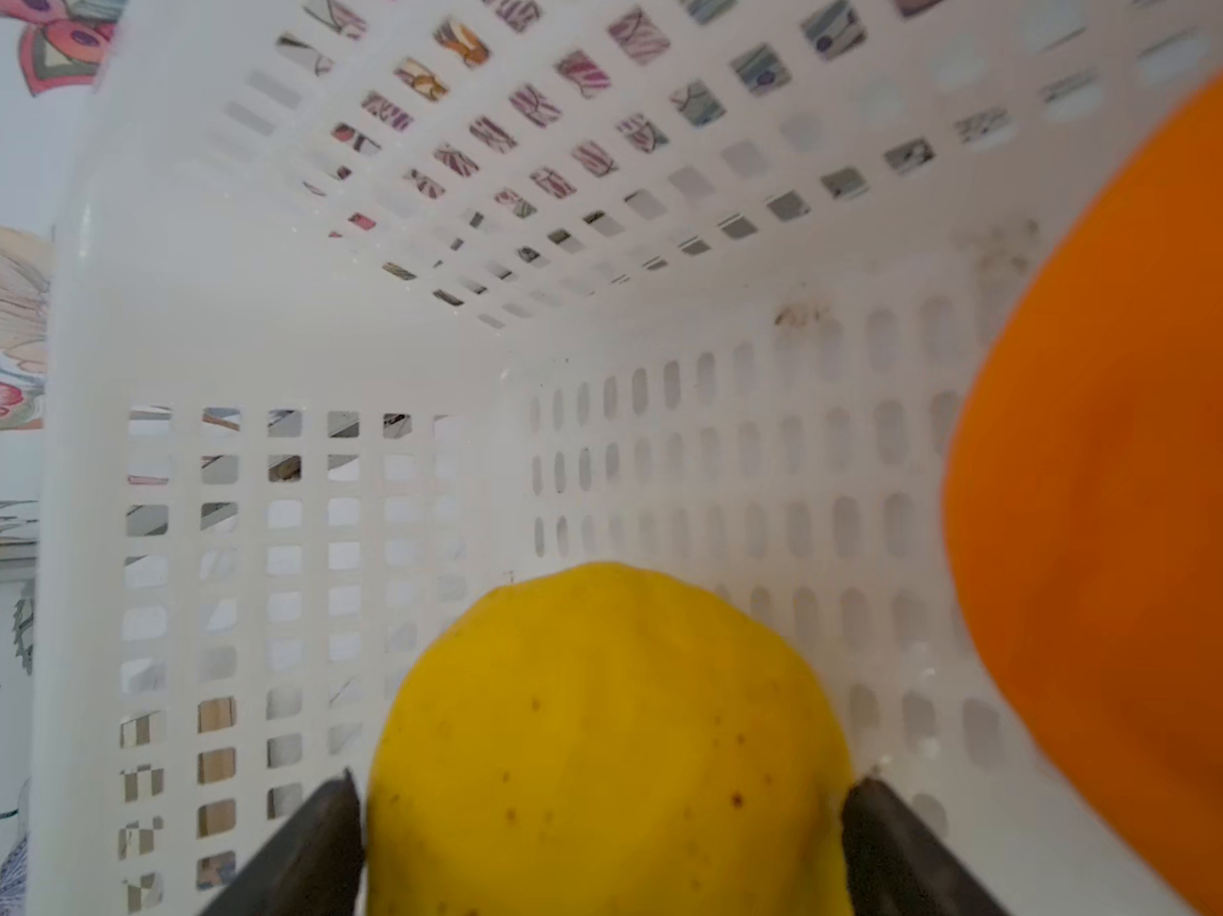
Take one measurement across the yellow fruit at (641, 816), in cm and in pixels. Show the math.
Actual size ≈ 6.2 cm
Endpoints: (367, 816), (840, 816)
Size in pixels = 840 − 367 = 473 px
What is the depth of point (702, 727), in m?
0.084
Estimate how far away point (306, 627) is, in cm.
15.9
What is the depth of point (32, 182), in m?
0.181
